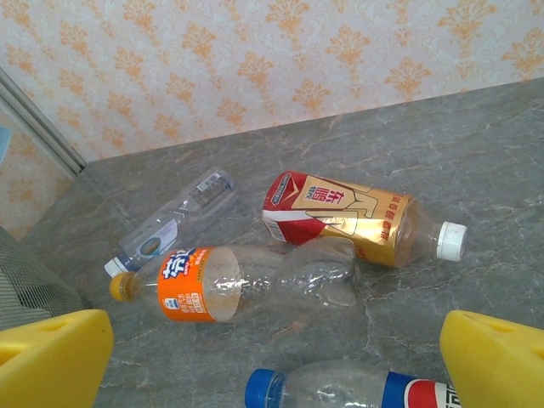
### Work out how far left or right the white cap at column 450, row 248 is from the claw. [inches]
To line the gripper up with the white cap at column 450, row 248, it needs to move 5 in to the right.

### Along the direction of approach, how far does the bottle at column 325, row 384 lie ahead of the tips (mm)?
Only counting the approach direction, the bottle at column 325, row 384 is forward of the fingertip plane by 71 mm.

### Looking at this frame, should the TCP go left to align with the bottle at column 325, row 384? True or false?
false

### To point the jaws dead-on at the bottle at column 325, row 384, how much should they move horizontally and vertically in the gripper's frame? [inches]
Aligning the claw with the bottle at column 325, row 384 in the end effector's frame takes 1 in to the right and 5 in down.

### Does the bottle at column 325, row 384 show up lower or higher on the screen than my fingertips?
In the frame, the bottle at column 325, row 384 appears lower than the fingertips.

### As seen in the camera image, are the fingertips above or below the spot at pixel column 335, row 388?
In the camera image, the fingertips are above the spot at pixel column 335, row 388.

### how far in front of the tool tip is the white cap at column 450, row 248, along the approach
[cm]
Along the gripper's pointing direction, the white cap at column 450, row 248 lies ahead of the fingertips by 15 cm.

